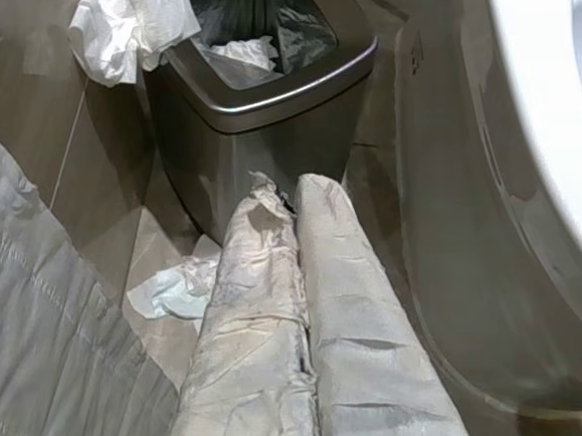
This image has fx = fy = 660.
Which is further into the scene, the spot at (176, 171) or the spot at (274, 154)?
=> spot at (176, 171)
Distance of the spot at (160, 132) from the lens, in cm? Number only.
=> 72
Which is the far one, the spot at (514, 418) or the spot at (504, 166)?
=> spot at (514, 418)
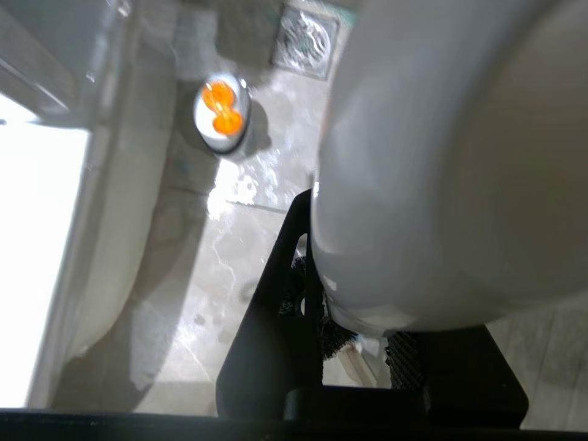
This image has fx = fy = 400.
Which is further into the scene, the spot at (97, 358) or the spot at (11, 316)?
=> spot at (97, 358)
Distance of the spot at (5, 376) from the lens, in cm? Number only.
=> 29
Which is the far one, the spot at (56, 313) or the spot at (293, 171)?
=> spot at (293, 171)
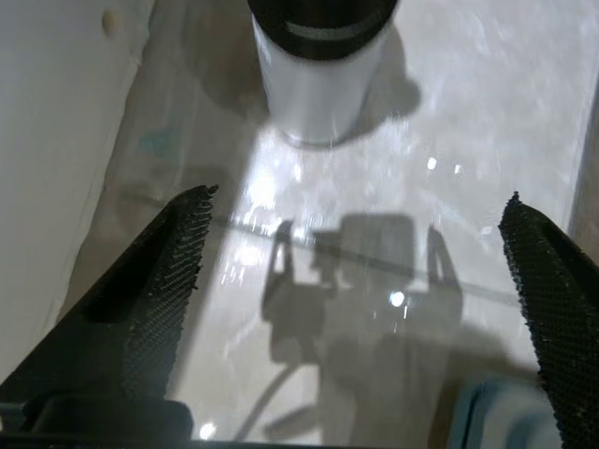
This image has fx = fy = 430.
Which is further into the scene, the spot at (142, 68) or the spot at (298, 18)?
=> spot at (142, 68)
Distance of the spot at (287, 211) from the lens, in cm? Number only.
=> 30
